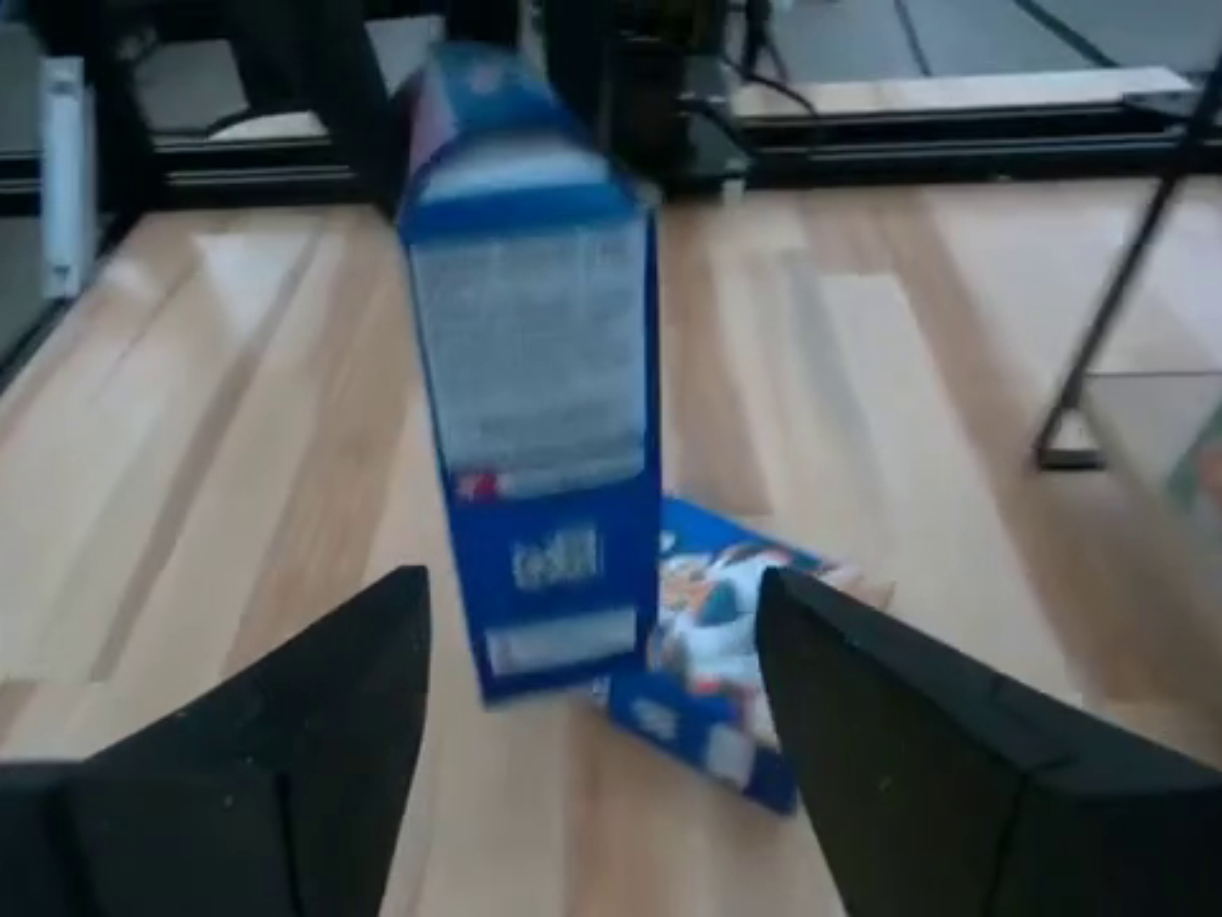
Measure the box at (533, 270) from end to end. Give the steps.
Real size ≈ 12.1 cm
Endpoints: (497, 53), (600, 673)
Size in the image = √((600 - 497)² + (673 - 53)²) = 628 px
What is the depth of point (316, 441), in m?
0.405
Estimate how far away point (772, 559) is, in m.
0.280
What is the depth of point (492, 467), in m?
0.143
